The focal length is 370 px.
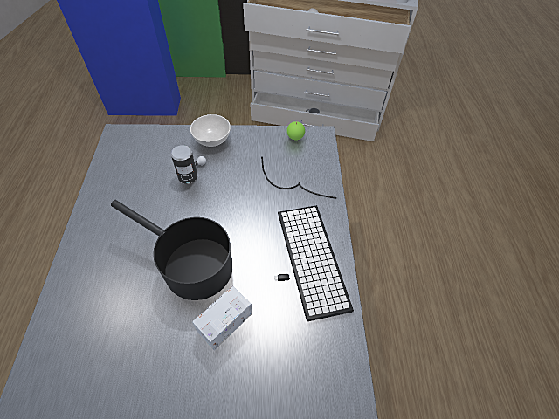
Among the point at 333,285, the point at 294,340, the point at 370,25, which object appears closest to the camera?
the point at 294,340

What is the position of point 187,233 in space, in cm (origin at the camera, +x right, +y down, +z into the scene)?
(-26.9, 7.0, 107.1)

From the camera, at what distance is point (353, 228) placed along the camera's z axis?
6.611ft

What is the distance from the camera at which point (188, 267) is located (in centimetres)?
105.6

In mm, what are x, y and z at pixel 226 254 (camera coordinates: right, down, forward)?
(-156, 133, 1084)

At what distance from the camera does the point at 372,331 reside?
1.688 metres

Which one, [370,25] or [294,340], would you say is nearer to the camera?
[294,340]

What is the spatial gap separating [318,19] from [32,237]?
1.841 metres

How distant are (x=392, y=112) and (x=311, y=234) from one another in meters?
1.805

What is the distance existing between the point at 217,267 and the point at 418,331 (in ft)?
3.644

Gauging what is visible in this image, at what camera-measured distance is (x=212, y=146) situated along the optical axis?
1.317 meters

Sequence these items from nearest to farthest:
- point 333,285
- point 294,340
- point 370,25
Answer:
point 294,340 < point 333,285 < point 370,25

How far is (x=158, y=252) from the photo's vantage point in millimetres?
991

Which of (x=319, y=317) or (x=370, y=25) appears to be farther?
(x=370, y=25)

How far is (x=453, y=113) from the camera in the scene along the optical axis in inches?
102.36

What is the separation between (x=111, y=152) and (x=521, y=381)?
1912 millimetres

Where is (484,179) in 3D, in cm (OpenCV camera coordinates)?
(125.2, -18.4, 224.7)

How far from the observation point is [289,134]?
52.95 inches

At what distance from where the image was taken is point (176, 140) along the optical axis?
136.1 cm

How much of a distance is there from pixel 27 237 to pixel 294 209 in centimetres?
157.2

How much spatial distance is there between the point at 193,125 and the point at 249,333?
770 millimetres

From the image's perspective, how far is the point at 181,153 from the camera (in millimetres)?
1156
